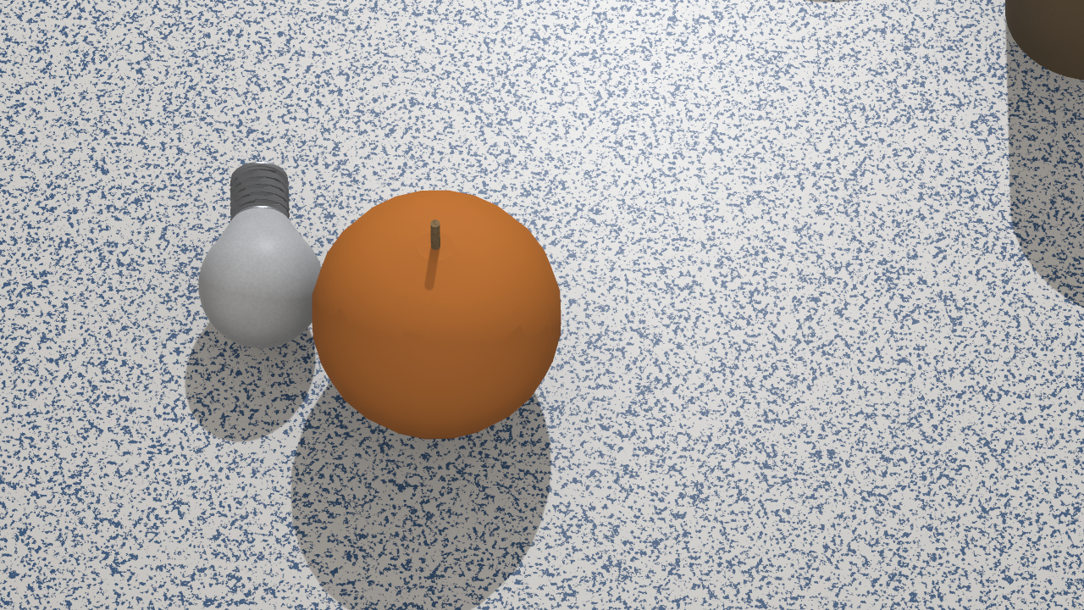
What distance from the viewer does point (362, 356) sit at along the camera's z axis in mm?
960

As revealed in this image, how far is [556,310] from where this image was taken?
977 mm

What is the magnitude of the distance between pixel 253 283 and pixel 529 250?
7.8cm

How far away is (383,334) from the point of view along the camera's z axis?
3.136 feet

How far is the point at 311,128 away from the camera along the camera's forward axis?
1063 millimetres

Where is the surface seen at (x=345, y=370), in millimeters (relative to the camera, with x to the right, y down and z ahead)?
(-53, 18, 967)

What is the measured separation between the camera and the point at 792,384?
101.3 centimetres

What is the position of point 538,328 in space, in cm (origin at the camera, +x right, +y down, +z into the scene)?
(-0.1, 0.6, 96.7)

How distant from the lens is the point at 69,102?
42.03 inches

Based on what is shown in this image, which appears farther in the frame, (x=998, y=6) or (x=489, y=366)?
(x=998, y=6)

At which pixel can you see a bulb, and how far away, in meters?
[259,264], 0.992 meters

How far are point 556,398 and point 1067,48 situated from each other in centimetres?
19.1

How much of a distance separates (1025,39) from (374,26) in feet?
0.640

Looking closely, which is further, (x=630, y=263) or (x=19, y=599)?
(x=630, y=263)

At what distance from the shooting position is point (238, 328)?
997mm

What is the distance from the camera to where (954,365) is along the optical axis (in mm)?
1017

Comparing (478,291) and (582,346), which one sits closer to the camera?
(478,291)

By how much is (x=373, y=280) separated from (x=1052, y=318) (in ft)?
0.664
